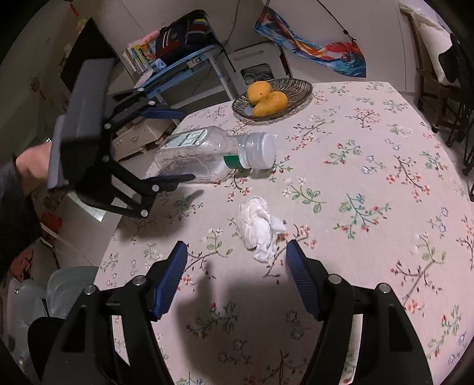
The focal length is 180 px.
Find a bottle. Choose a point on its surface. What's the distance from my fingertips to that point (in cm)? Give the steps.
Where the fingertips would meet: at (238, 248), depth ≈ 12.9 cm
Bottle: at (208, 152), depth ≈ 19.8 cm
Ahead = object depth - fingertip depth = 19.8 - 12.9 = 6.9 cm
Right of the fingertips ≈ -3.3 cm
Down from the fingertips ≈ -8.8 cm
Distance = sqrt(ahead^2 + right^2 + down^2) = sqrt(6.9^2 + (-3.3)^2 + (-8.8)^2) = 11.7 cm
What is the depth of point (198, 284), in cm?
15.4
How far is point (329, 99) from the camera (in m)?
0.244
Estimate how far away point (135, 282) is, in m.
0.071
